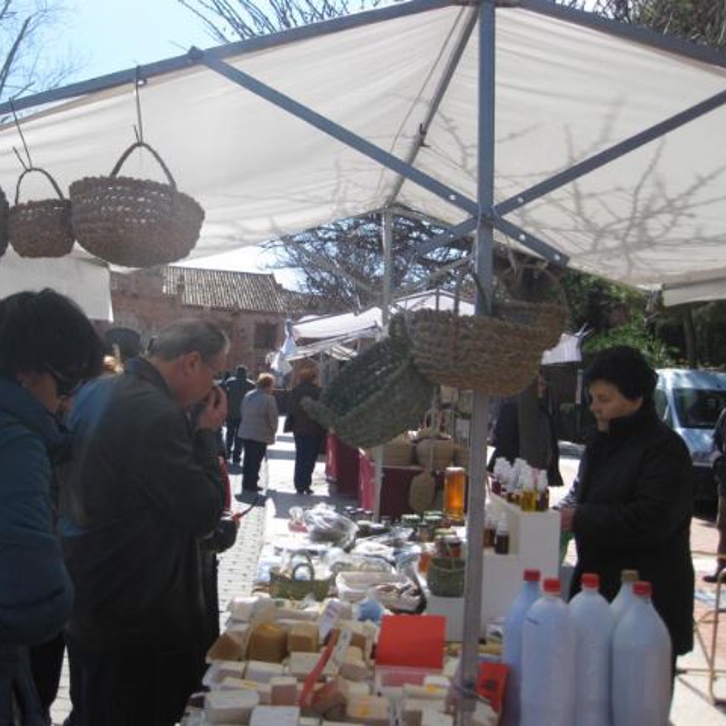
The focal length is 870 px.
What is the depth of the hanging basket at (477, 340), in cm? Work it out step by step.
Edge pixels: (406, 330), (564, 330)
True span ≈ 37.4 cm
Span in the image = 564 - 406 = 158 px
Distance = focal length · true span / span in the image = 870 · 37.4 / 158 = 205.9 cm
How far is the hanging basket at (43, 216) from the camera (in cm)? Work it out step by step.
Edge pixels: (36, 166), (36, 259)
True span ≈ 32.3 cm
Span in the image = 259 - 166 = 93 px
Distance = focal length · true span / span in the image = 870 · 32.3 / 93 = 302.2 cm
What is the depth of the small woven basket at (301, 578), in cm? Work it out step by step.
Edge pixels: (269, 577), (332, 577)
True span ≈ 26.3 cm
Span in the image = 332 - 269 = 63 px
Distance = focal length · true span / span in the image = 870 · 26.3 / 63 = 363.2 cm
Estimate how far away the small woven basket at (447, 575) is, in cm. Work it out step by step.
Edge pixels: (445, 557), (445, 597)
True span ≈ 15.6 cm
Span in the image = 597 - 557 = 40 px
Distance = focal length · true span / span in the image = 870 · 15.6 / 40 = 339.3 cm
